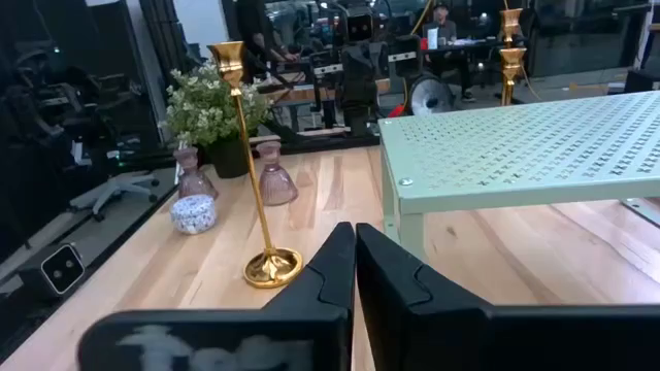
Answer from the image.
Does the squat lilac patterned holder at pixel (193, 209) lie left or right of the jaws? Looks like left.
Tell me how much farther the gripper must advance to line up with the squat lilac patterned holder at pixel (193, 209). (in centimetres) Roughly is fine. That'd be 33 centimetres.
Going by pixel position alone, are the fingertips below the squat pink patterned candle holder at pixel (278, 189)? Yes.
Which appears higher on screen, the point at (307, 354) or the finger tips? In the picture, the finger tips appear higher than the point at (307, 354).
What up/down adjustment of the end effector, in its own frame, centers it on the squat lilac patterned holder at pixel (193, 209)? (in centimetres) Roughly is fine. The TCP, moving up or down in the gripper's frame to center on the squat lilac patterned holder at pixel (193, 209), needs to go 14 centimetres down.
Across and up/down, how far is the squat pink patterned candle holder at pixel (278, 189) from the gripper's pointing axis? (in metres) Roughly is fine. Move the gripper 0.09 metres to the left and 0.14 metres down.
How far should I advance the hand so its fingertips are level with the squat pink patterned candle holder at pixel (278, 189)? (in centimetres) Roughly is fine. Roughly 41 centimetres ahead of the tips.
